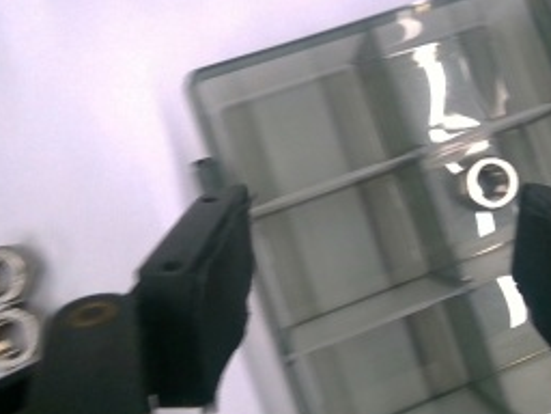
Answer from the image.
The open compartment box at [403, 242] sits 192 mm from the camera.
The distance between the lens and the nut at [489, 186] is 184 mm.
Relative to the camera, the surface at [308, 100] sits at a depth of 195 mm.
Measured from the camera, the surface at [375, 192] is 193 mm away.
